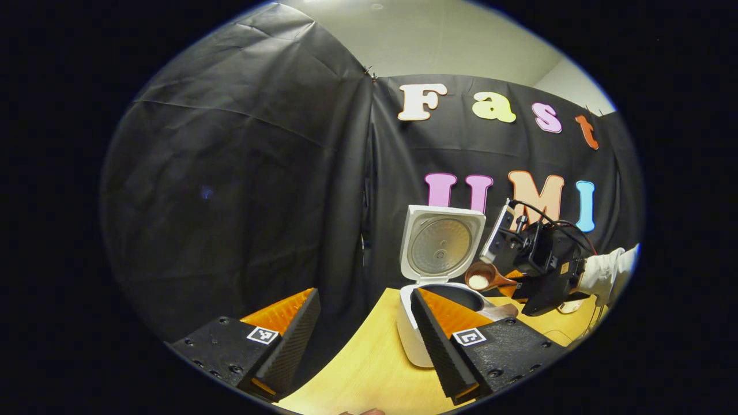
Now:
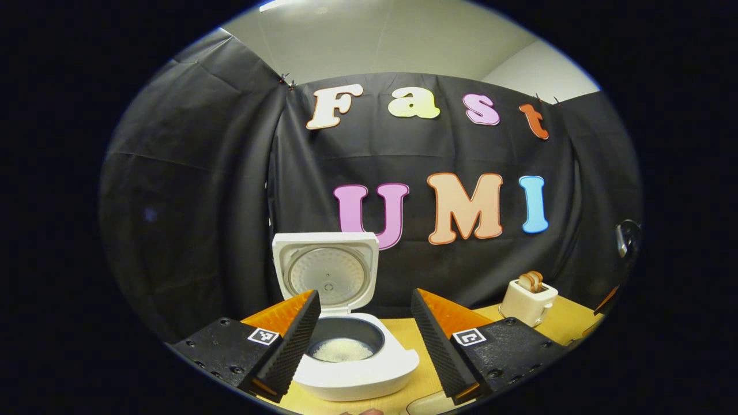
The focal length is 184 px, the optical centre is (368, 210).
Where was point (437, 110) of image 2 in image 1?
[513, 116]
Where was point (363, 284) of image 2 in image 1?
[465, 255]
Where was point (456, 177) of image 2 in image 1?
[530, 175]
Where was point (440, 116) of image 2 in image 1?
[516, 121]
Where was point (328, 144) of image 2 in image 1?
[421, 135]
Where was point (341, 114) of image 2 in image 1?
[430, 110]
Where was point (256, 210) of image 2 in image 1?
[356, 188]
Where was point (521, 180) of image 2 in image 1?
[577, 183]
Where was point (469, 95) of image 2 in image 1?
[536, 104]
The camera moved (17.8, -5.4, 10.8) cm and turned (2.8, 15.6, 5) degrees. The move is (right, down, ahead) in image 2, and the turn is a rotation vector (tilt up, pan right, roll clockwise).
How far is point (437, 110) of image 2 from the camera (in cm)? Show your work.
Match in image 1: (513, 116)
Lens distortion: too large to triangulate
Depth by eye ≈ 68.0 cm
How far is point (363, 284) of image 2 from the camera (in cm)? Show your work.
Match in image 1: (465, 255)
Lens distortion: too large to triangulate
Depth by eye ≈ 43.1 cm
